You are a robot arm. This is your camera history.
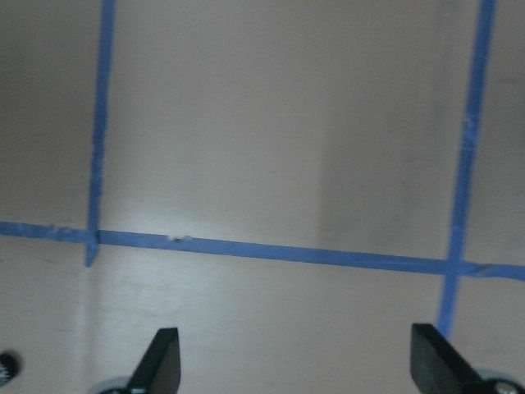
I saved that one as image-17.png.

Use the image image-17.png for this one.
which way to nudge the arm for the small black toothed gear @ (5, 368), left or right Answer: left
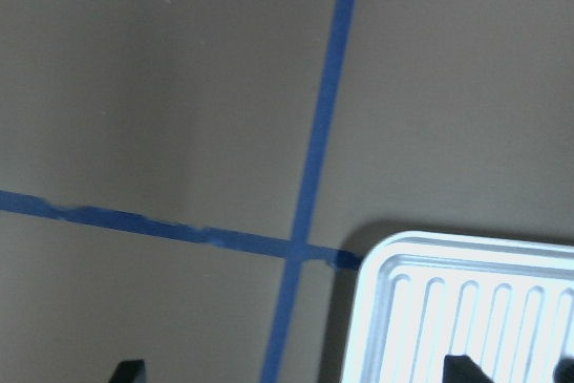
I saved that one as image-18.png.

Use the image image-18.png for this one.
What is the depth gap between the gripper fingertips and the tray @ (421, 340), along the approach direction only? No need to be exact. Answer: 11 centimeters
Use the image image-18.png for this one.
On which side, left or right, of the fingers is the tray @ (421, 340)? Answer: right
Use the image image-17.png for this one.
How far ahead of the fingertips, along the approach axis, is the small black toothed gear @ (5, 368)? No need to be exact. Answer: 11 centimeters
